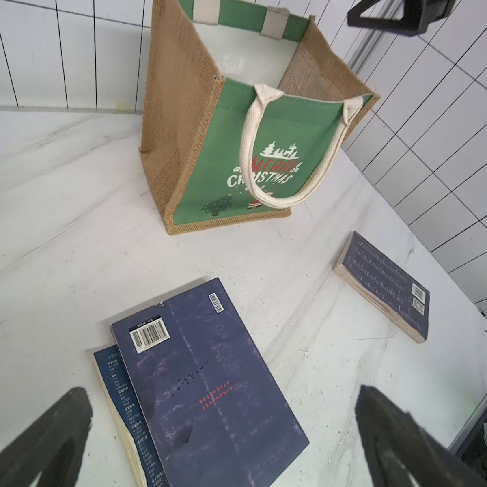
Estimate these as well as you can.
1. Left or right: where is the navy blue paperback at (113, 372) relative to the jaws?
Left
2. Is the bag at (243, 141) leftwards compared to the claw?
No
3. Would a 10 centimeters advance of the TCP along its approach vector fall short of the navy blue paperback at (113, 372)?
Yes
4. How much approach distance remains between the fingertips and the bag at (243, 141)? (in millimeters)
About 233 millimeters
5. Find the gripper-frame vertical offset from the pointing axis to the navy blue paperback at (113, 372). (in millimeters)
150 millimeters down
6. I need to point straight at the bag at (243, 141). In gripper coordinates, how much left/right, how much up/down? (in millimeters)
26 millimeters right and 50 millimeters up
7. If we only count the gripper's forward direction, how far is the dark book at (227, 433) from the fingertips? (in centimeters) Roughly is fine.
About 11 centimeters
